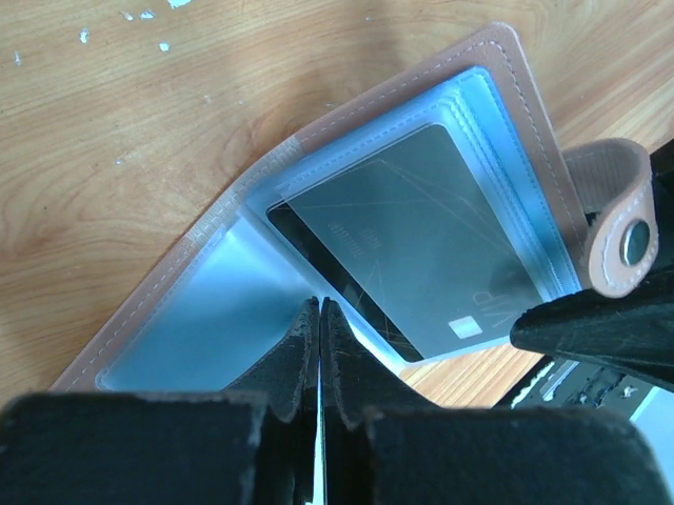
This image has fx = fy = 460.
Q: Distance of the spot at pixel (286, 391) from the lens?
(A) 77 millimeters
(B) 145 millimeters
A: A
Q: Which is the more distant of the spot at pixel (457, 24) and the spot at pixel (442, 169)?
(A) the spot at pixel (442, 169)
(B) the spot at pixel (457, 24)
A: B
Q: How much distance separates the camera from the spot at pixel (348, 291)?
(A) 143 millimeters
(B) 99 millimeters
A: A
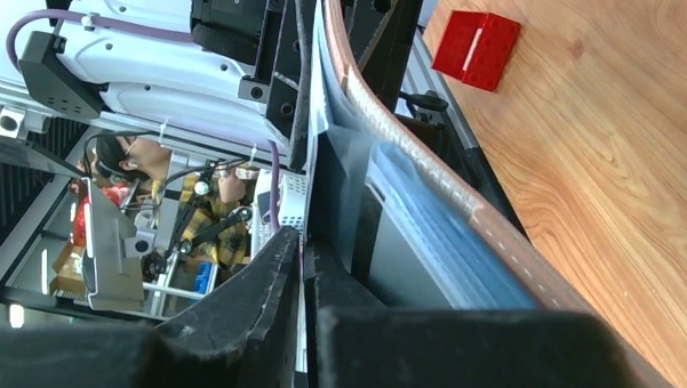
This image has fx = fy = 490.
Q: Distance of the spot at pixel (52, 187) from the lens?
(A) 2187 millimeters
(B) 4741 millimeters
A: B
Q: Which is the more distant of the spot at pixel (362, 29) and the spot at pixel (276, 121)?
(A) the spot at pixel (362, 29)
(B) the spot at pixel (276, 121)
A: B
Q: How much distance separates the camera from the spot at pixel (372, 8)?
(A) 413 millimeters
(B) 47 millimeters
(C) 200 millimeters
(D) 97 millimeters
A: C
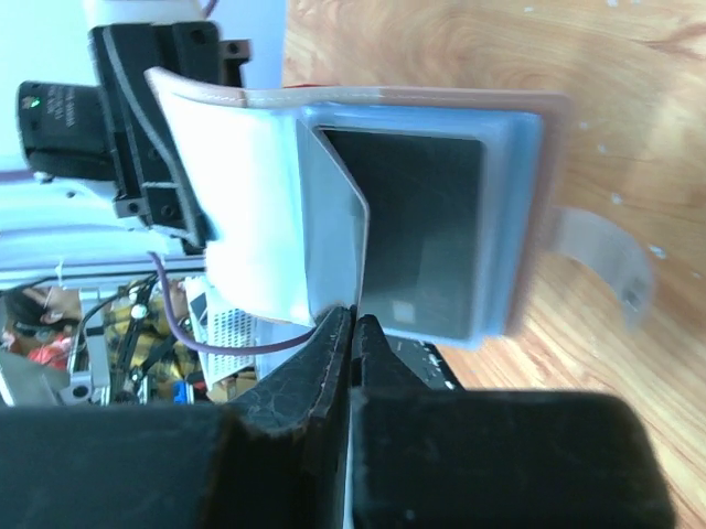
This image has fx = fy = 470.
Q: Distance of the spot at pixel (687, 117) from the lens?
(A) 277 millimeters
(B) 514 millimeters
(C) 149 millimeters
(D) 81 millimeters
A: C
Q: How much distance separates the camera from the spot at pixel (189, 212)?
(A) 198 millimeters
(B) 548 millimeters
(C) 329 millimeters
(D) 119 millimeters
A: A
